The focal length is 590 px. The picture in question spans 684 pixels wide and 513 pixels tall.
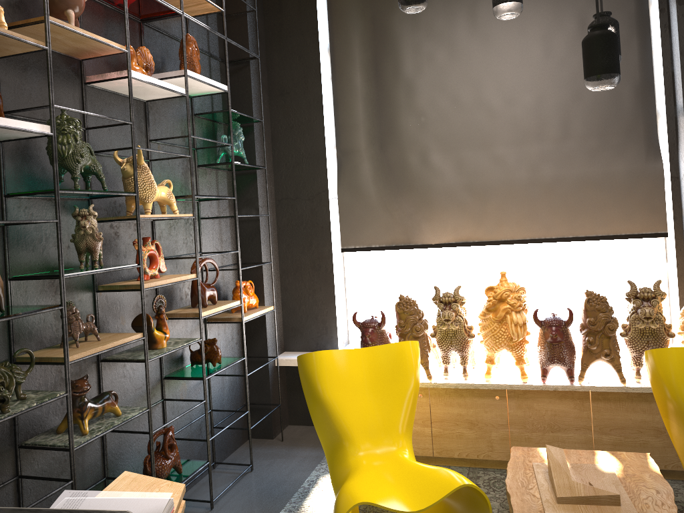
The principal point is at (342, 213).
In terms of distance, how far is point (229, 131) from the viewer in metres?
4.06

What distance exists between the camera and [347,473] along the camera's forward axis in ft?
9.10

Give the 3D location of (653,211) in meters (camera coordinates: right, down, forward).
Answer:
(1.99, -0.01, 3.77)

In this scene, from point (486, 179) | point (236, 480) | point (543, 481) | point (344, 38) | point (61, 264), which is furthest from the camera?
point (344, 38)

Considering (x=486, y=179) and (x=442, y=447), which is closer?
(x=442, y=447)

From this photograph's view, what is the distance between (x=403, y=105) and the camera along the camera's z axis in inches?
166

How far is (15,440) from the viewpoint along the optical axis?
92.9 inches

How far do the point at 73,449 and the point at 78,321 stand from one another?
1.68 feet

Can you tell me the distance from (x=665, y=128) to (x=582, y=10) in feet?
3.08

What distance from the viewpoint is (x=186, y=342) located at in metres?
3.14

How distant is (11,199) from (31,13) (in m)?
0.83

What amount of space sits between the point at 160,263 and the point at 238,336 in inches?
49.7

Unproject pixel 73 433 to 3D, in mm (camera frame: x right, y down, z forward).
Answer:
(-1046, 856, 2298)

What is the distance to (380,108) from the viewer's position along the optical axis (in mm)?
4279

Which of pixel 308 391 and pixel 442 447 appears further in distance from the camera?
pixel 442 447

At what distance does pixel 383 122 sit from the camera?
4.28m

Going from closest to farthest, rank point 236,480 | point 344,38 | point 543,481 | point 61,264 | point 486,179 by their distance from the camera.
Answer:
point 61,264, point 543,481, point 236,480, point 486,179, point 344,38

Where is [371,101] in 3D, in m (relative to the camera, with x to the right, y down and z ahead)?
(0.21, -0.83, 4.33)

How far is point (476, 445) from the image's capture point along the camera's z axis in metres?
3.51

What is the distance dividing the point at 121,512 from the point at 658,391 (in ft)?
7.41

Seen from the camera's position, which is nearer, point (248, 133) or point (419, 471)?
point (419, 471)

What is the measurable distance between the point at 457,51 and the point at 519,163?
0.89 m

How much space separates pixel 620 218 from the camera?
151 inches
